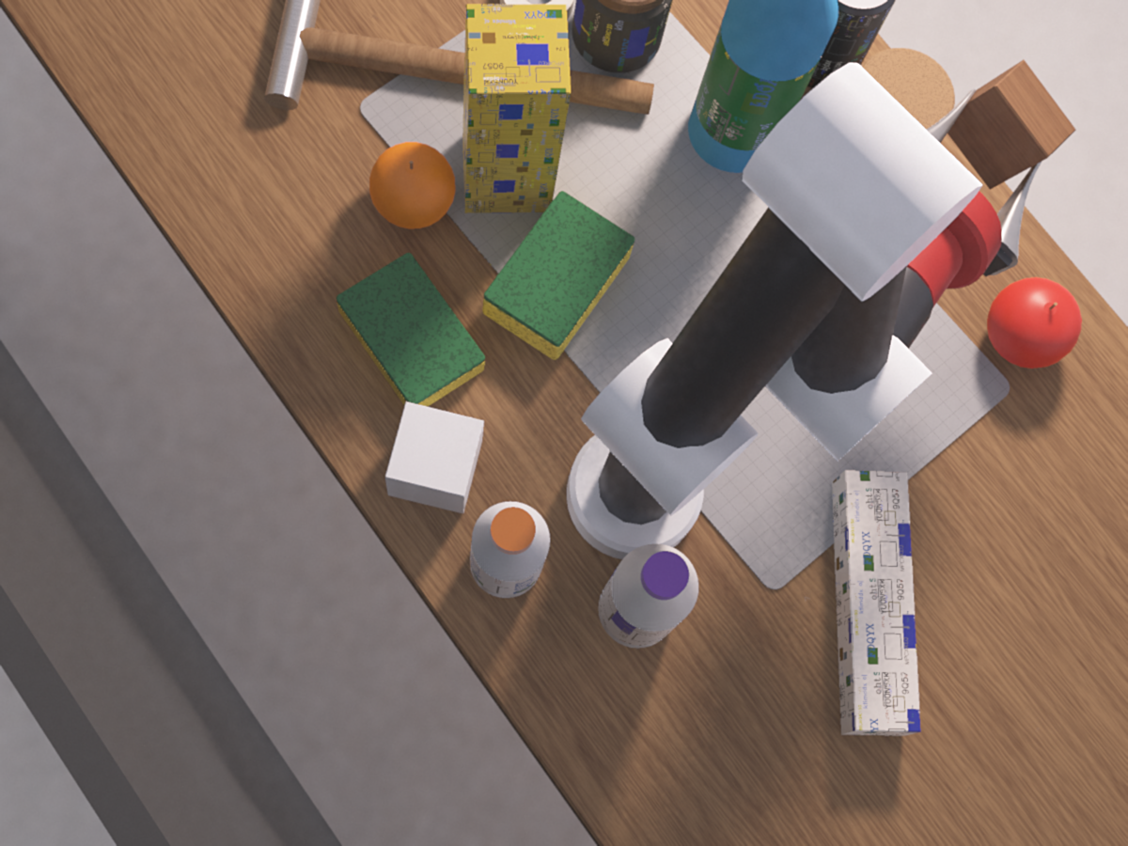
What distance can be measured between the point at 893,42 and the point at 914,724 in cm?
139.1

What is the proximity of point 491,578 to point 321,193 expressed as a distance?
351 mm

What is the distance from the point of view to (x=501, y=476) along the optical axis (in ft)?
3.634

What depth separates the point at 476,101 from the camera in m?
0.986

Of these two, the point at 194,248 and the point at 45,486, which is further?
the point at 45,486

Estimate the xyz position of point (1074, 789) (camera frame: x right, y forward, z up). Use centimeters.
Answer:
(37.5, 107.7, -26.9)

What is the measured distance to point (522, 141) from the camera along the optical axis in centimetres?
104.5

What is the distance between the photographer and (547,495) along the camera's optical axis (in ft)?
3.629

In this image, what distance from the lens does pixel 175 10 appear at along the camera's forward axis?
1.192m

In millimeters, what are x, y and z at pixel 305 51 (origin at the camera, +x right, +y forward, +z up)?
(-205, 1167, 296)

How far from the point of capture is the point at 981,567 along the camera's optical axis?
1117 mm

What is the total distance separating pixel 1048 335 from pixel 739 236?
249 mm

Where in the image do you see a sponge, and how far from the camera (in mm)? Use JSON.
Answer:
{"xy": [557, 274], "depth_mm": 1112}

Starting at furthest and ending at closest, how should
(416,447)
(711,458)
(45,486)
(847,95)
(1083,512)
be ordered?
(45,486), (1083,512), (416,447), (711,458), (847,95)

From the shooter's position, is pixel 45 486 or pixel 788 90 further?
pixel 45 486

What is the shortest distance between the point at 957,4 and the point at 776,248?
1646mm

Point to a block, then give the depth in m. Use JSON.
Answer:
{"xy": [434, 457], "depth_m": 1.048}

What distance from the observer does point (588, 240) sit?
3.681 feet

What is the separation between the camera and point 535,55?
985 mm
